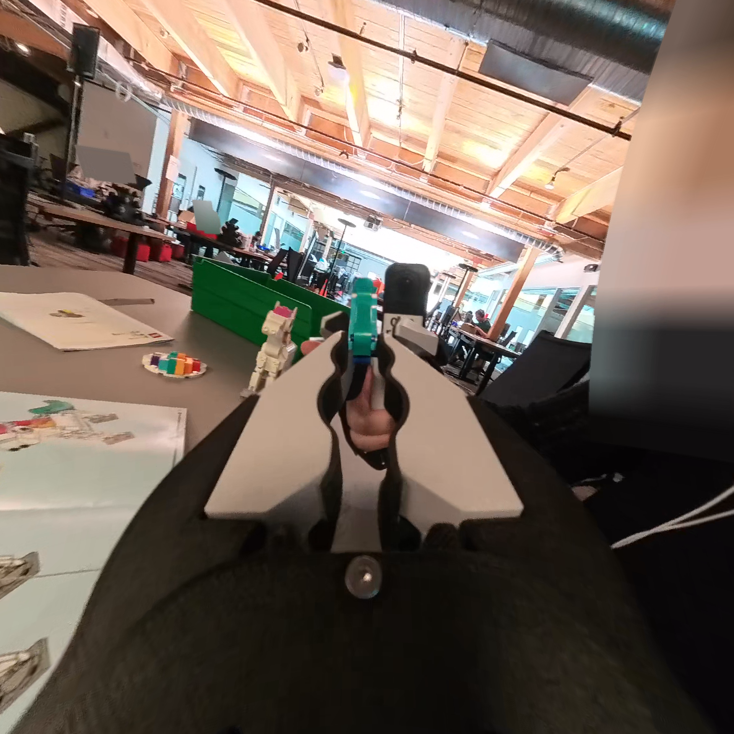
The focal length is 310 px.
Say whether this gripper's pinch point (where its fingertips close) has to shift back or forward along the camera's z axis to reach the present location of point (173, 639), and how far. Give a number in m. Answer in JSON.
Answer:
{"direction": "back", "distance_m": 0.109}

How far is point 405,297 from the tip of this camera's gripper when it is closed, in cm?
16.3

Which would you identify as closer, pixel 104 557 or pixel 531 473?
pixel 531 473

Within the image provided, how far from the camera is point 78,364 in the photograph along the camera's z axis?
0.971 feet

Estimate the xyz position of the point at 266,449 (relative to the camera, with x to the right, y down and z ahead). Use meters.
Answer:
(-0.025, 0.021, 0.077)

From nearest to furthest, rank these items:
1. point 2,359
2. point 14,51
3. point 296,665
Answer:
point 296,665
point 2,359
point 14,51

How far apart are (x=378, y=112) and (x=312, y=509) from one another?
6222 mm

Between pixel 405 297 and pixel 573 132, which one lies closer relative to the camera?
pixel 405 297

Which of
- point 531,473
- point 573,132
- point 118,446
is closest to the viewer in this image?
point 531,473

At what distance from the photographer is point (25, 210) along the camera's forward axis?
154.2 centimetres

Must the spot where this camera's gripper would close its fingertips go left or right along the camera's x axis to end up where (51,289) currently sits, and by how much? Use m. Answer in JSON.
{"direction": "left", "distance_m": 0.457}

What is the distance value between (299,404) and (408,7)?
9.436ft

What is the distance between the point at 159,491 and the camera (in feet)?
0.221

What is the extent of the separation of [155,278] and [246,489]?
5243 mm

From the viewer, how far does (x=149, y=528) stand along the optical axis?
60mm

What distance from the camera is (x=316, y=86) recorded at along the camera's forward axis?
15.133 feet

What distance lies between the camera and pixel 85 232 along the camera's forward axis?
427.6 cm

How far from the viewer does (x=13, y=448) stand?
0.173 meters

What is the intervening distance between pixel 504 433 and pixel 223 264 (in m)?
0.682

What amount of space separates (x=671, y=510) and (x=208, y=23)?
6.655 meters

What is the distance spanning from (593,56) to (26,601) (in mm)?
2882

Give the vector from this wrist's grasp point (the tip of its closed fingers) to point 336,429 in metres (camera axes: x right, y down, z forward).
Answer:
(-0.036, 0.088, 0.207)

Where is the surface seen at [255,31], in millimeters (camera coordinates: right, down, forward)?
(-1326, -4002, 3678)

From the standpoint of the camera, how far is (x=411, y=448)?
7.8cm

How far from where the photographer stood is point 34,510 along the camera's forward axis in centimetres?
14.8

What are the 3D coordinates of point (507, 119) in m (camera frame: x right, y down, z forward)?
(1.761, -3.107, 3.859)

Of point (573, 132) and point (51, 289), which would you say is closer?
point (51, 289)
